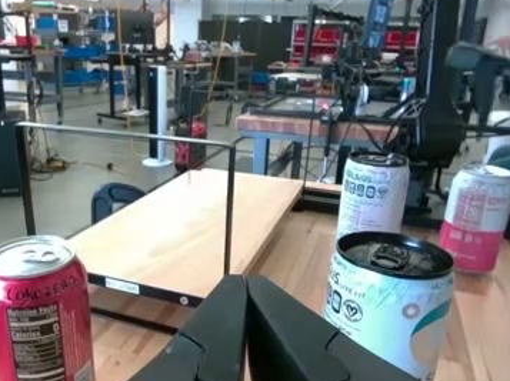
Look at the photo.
Plotting raw top-origin pixel (x, y) centers on a standard y-up chart, which point sits nearer the chart's top, the white-and-pink can @ <479, 206> or the red can @ <35, 296>?
=> The red can.
If a robot correctly reported which side of the white-and-pink can @ <479, 206> the red can @ <35, 296> is on, what did it report, right or left?
=> Left.
If something were placed exactly halfway between the pale can @ <390, 277> and the white-and-pink can @ <479, 206>, would it appear to the left of the pale can @ <390, 277>?
=> No.
If a cursor that belongs on the pale can @ <390, 277> sat on the red can @ <35, 296> instead, which way would it be off, right or left?
=> Left.
If the picture were flipped upside down, would the white-and-pink can @ <479, 206> be below the red can @ <35, 296>?
=> Yes.
If the camera's view of one object were obstructed by the other after lining them up, which would be doing the obstructing, the pale can @ <390, 277> or the white-and-pink can @ <479, 206>?
=> The pale can.
